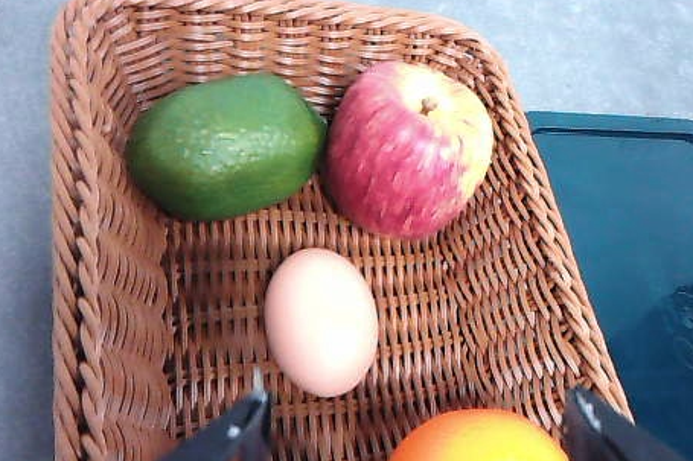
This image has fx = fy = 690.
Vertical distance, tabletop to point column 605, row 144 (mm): 0
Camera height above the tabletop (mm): 286
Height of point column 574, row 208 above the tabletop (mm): 0
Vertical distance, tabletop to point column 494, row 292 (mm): 32
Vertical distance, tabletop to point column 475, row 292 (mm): 23
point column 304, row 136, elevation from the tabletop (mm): 56
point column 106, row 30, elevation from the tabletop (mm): 56
